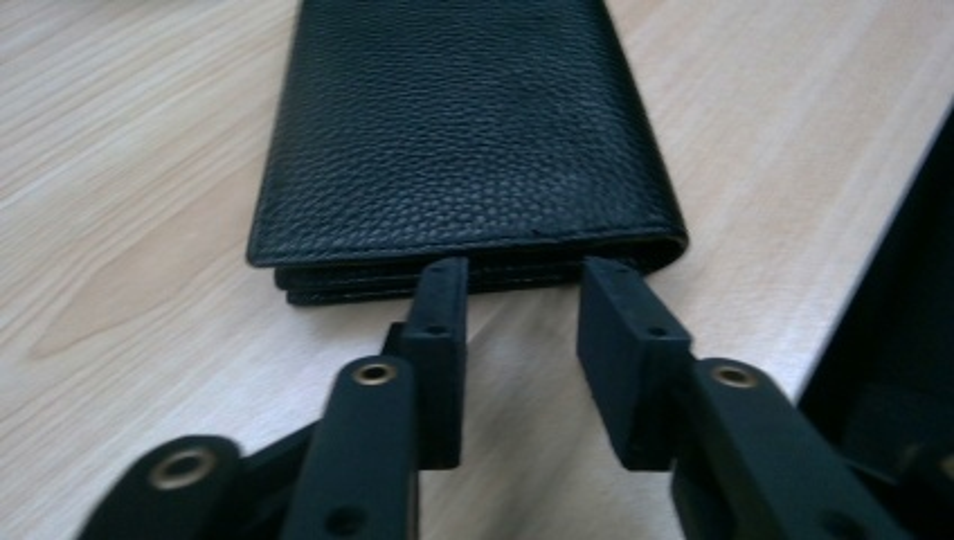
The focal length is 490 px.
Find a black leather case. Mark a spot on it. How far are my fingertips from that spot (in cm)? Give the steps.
Where the fingertips would meet: pixel (518, 302), depth ≈ 11.4 cm
Black leather case: pixel (464, 145), depth ≈ 10.7 cm
Forward = object depth - fingertip depth = 10.7 - 11.4 = -0.7 cm
Right of the fingertips ≈ -1.2 cm
Down from the fingertips ≈ -3.5 cm
Straight-line distance = √(forward² + right² + down²) = √((-0.7)² + (-1.2)² + (-3.5)²) = 3.8 cm
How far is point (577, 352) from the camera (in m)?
0.11
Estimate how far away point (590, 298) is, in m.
0.09
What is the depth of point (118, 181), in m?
0.14
